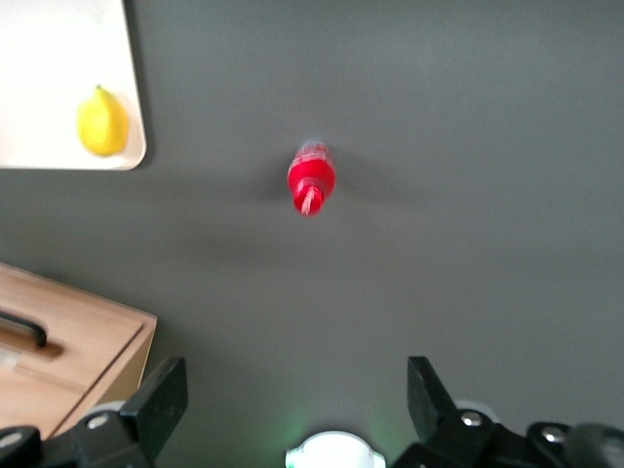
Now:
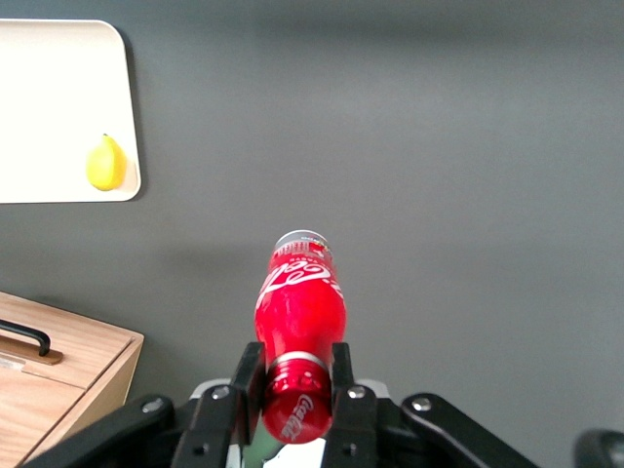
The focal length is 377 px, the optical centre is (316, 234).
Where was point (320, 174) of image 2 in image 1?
[368, 142]
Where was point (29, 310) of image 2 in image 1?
[30, 289]
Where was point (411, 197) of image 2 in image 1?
[484, 176]
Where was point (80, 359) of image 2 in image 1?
[82, 353]
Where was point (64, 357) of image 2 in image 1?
[64, 350]
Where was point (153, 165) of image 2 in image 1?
[160, 125]
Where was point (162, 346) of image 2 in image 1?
[177, 331]
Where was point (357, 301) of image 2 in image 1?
[402, 297]
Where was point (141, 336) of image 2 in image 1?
[154, 321]
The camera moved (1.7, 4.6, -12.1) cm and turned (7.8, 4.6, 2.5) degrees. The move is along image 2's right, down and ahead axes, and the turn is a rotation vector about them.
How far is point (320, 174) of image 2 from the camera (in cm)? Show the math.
In image 1: (368, 142)
Lens distortion: small
With the camera's turn undone = (368, 142) rotated by (-7.8, -4.6, -2.5) degrees = (334, 194)
Shift in y = 194 − 174 = 20 px
Pixels from centre = 194 − 234 = -40 px
Depth = (focal length × move down − pixels from centre × move ahead) / shift = (377 × 4.6 − (-40) × (-12.1)) / 20 = (1734.2 − 484) / 20 = 1250.2 / 20 = 62.5 cm
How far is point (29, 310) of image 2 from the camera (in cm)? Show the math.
In image 1: (30, 289)
Lens distortion: small
With the camera's turn undone = (30, 289) rotated by (-7.8, -4.6, -2.5) degrees = (-28, 363)
Shift in x = -28 − 29 = -57 px
Pixels from centre = -28 − 316 = -344 px
Depth = (focal length × move right − pixels from centre × move ahead) / shift = (377 × 1.7 − (-344) × (-12.1)) / (-57) = (640.9 − 4162.4) / (-57) = -3521.5 / (-57) = 61.8 cm
